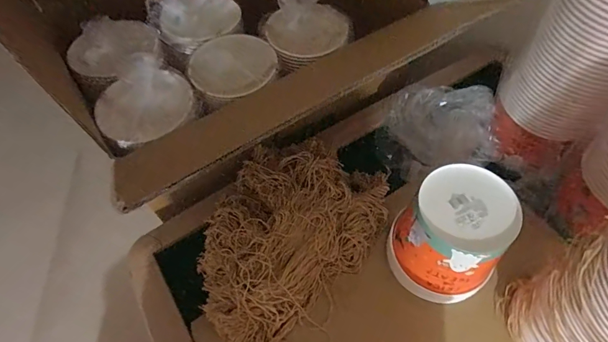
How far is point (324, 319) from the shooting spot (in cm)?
58.9

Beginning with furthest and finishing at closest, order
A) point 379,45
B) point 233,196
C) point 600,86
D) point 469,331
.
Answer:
point 379,45, point 233,196, point 469,331, point 600,86

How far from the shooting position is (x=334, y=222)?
61.6 centimetres

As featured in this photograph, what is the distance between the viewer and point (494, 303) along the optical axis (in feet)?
1.92

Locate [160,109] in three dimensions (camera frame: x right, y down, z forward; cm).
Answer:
(-24.4, -10.4, 64.6)

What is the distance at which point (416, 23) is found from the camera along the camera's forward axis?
0.74 metres

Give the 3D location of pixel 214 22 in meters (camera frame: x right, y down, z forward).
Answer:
(-0.179, -0.298, 0.761)

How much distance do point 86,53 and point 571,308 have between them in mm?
828

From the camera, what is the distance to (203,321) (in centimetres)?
59.2

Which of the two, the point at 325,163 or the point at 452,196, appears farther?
the point at 325,163

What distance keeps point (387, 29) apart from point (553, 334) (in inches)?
22.54

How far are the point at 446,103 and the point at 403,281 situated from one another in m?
0.33

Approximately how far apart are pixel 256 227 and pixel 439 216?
27.8 cm

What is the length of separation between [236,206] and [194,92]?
0.21 meters

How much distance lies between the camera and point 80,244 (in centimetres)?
165.3

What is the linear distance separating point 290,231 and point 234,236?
91 mm

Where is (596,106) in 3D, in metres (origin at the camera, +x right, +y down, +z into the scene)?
(0.403, -0.089, 0.523)

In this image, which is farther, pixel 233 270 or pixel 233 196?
pixel 233 196

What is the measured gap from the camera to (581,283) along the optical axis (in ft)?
1.37

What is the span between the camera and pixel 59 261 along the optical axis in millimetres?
1606

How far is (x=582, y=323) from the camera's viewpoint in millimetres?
420

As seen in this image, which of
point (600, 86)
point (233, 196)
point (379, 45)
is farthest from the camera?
point (379, 45)

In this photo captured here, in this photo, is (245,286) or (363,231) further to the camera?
(363,231)
